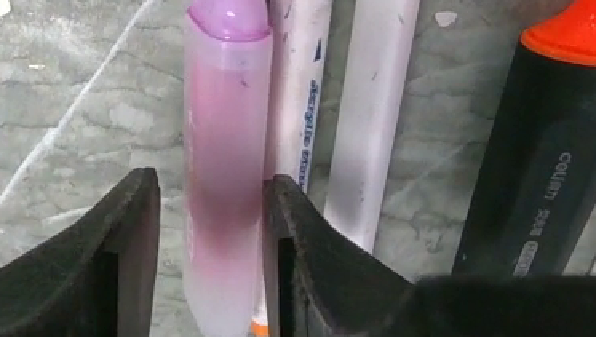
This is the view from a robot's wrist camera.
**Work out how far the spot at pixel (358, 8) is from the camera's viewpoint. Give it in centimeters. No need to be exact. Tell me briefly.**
In this image, the depth of the spot at pixel (358, 8) is roughly 14 centimeters.

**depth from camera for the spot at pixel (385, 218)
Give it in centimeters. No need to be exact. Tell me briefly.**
From the lens, the spot at pixel (385, 218) is about 18 centimeters away.

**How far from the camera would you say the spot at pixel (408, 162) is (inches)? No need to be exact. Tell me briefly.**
The spot at pixel (408, 162) lies at roughly 7 inches from the camera.

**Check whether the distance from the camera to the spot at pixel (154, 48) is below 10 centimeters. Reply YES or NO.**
NO

